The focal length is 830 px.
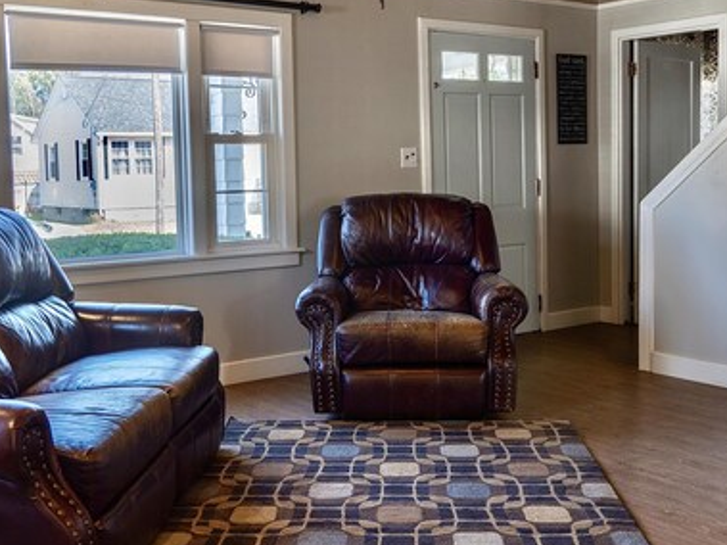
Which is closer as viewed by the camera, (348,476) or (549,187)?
(348,476)

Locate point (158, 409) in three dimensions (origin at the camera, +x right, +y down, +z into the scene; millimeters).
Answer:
(-642, 427, 2620)

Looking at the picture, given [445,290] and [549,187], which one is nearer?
[445,290]

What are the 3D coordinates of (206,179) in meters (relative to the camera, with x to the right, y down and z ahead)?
(-0.86, -0.51, 4.50)

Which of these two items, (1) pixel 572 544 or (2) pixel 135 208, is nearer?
(1) pixel 572 544

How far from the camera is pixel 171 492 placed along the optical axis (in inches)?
109

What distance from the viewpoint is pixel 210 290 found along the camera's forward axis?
454cm

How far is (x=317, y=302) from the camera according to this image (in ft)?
12.5

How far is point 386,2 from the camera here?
195 inches

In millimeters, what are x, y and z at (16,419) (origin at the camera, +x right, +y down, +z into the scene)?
(-848, 357, 2045)

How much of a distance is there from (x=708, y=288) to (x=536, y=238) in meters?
1.52

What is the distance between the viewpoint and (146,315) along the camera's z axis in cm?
343

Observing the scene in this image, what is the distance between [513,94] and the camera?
5610 mm

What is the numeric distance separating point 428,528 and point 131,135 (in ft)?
8.59

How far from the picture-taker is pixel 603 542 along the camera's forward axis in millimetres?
2624

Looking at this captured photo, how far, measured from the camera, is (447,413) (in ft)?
12.6

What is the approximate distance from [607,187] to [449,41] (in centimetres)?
167

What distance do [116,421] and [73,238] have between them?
207cm

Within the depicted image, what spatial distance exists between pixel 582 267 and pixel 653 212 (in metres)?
1.43

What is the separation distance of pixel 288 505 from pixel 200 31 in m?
2.62

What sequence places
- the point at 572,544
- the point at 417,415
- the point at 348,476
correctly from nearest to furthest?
the point at 572,544 → the point at 348,476 → the point at 417,415

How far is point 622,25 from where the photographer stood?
19.0 feet

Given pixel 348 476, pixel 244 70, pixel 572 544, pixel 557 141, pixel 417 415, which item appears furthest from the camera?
pixel 557 141
